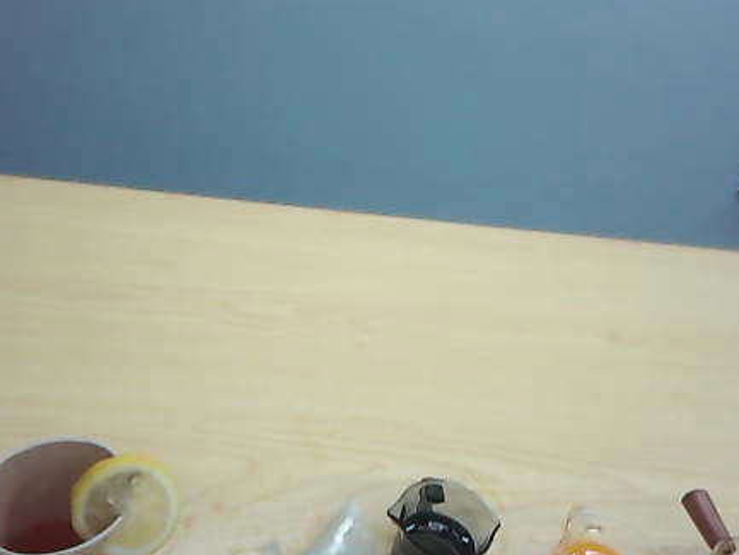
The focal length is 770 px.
Relative to the camera, the measuring cup at (441, 531) is deeper than the lemon slice at (144, 509) by 0.08 m.
Between the surface at (12, 274) and the surface at (446, 122), the one lying at greater depth is the surface at (446, 122).
The depth of the surface at (640, 214) is 2.20 m.
Between the lemon slice at (144, 509) and the measuring cup at (441, 531), the distance is 0.18 m.
